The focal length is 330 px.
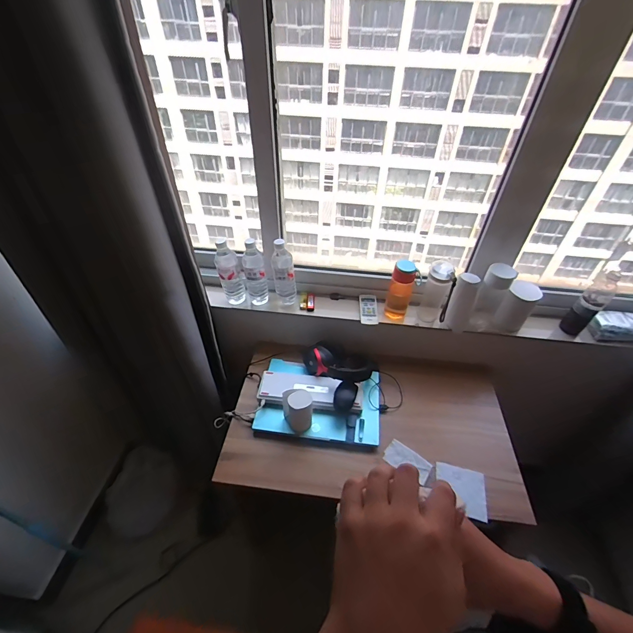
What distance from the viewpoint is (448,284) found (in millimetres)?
995

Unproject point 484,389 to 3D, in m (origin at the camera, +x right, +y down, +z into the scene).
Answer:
(0.548, 0.238, 1.090)

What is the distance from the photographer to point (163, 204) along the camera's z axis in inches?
28.63

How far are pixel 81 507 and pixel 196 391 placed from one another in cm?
61.1

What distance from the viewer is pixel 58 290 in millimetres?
950

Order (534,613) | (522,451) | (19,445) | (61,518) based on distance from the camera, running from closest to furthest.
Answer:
(534,613) → (19,445) → (61,518) → (522,451)

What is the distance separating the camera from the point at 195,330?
39.30 inches

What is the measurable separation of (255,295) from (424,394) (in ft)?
2.09

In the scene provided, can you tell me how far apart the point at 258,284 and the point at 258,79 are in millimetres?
558

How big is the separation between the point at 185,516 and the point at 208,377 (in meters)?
0.68

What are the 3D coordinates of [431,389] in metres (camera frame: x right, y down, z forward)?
(0.370, 0.235, 1.080)

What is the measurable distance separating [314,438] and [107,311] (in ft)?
2.33

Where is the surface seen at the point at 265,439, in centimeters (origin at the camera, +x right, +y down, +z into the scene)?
(-14.4, 34.6, 94.3)

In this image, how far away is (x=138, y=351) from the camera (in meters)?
1.06

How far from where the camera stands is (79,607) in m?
1.24

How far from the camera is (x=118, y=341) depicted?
1.07 metres

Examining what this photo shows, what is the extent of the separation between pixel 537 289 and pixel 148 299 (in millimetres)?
1102

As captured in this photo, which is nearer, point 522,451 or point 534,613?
point 534,613

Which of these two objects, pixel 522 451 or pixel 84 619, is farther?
pixel 522 451

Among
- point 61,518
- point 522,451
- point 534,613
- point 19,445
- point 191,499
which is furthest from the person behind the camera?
point 522,451

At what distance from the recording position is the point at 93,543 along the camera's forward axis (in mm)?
1333

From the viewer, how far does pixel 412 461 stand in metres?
0.91

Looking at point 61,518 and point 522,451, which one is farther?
point 522,451
